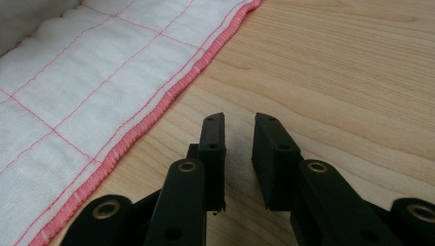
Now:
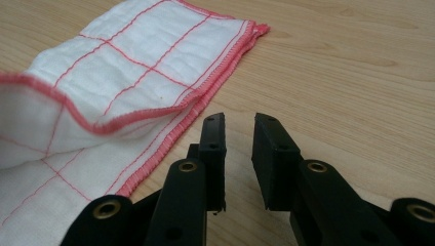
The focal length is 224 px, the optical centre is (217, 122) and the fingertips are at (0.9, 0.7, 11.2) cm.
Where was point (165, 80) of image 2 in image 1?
[169, 42]
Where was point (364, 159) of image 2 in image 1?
[380, 114]
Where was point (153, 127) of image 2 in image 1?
[152, 85]
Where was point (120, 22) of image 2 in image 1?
out of view
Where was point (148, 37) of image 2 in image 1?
[156, 5]
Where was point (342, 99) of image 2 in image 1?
[356, 56]
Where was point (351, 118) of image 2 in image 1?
[366, 74]
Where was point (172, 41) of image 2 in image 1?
[180, 7]
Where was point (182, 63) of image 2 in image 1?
[188, 26]
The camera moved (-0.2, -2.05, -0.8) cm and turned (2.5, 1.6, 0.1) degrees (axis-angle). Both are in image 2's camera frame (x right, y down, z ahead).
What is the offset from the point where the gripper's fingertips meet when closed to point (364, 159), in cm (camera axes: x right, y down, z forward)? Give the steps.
Same point in image 1: (380, 114)
Lens distortion: small
Corrected for the turn = (380, 114) rotated by (-2.5, -1.6, -0.1) degrees = (371, 124)
Shift in y = 124 − 159 = -35 px
Pixels from centre = 124 − 122 = 2 px
Depth = (focal length × move down − pixels from centre × move ahead) ÷ shift = (224 × (-2.05) − 2 × (-0.8)) ÷ (-35) = (-459.2 − (-1.6)) ÷ (-35) = -457.6 ÷ (-35) = 13.1 cm
Right of the camera = (x − centre x) × depth ÷ focal length = (364 − 217) × 13.1 ÷ 224 = 8.6 cm
Down from the camera = (y − centre y) × depth ÷ focal length = (159 − 122) × 13.1 ÷ 224 = 2.2 cm
From the fingertips = (right, down, depth) − fingertips = (8.6, 2.2, 13.1) − (0.9, 0.7, 11.2) = (7.7, 1.5, 1.9) cm
Between the fingers? no
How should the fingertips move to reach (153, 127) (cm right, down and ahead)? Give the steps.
Same point in image 1: (152, 85)
Lens distortion: small
Corrected for the turn = (152, 85) rotated by (-2.5, -1.6, -0.1) degrees = (146, 95)
Shift in y = 95 − 127 = -32 px
Pixels from centre = 95 − 122 = -27 px
Depth = (focal length × move down − pixels from centre × move ahead) ÷ shift = (224 × (-2.05) − (-27) × (-0.8)) ÷ (-32) = (-459.2 − 21.6) ÷ (-32) = -480.8 ÷ (-32) = 15.0 cm
Right of the camera = (x − centre x) × depth ÷ focal length = (153 − 217) × 15.0 ÷ 224 = -4.3 cm
Down from the camera = (y − centre y) × depth ÷ focal length = (127 − 122) × 15.0 ÷ 224 = 0.3 cm
From the fingertips = (right, down, depth) − fingertips = (-4.3, 0.3, 15.0) − (0.9, 0.7, 11.2) = (-5.2, -0.4, 3.8) cm
Between the fingers? no
